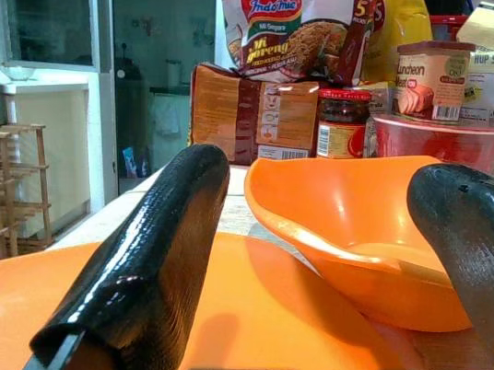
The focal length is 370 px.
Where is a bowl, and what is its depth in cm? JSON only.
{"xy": [474, 147], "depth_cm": 33.5}
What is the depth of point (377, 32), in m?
0.491
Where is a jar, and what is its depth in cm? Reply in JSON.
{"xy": [343, 112], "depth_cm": 42.3}
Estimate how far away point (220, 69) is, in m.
0.490
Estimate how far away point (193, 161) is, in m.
0.086
